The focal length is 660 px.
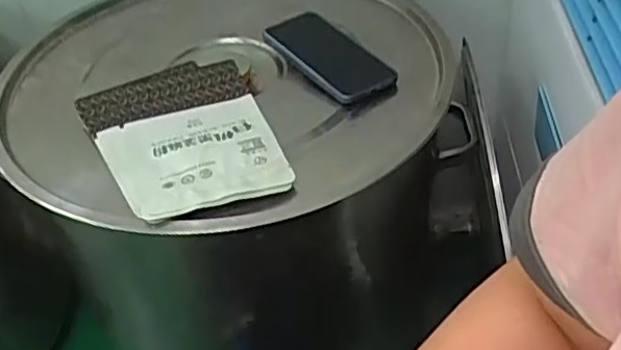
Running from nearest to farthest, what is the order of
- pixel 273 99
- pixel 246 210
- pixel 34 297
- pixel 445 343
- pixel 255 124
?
pixel 445 343 → pixel 246 210 → pixel 255 124 → pixel 273 99 → pixel 34 297

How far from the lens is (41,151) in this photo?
2.141 ft

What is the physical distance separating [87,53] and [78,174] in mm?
279

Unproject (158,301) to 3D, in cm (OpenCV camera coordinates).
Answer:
(-15.8, 13.2, 69.3)

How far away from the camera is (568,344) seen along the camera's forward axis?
382 mm

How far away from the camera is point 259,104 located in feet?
2.283

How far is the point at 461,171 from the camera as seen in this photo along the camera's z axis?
31.86 inches

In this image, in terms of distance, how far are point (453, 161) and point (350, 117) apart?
0.167 m

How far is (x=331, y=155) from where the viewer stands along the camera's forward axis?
66.2 centimetres

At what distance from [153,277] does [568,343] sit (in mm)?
406

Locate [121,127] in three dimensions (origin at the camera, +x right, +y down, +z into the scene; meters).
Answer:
(-0.190, -0.048, 0.667)

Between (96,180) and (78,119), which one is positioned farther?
(78,119)

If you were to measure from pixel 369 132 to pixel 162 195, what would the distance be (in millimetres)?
220

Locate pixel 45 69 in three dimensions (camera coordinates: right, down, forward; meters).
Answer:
(-0.306, -0.122, 0.767)

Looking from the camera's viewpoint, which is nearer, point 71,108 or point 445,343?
point 445,343

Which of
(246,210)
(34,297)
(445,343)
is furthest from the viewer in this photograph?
(34,297)

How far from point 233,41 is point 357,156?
23.4cm

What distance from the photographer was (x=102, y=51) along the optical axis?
85.3cm

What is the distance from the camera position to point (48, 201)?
0.603 metres

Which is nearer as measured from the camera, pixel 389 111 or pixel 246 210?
pixel 246 210

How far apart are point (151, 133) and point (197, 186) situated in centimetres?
10.2

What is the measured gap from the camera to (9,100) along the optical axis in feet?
2.338

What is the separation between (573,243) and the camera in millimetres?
305
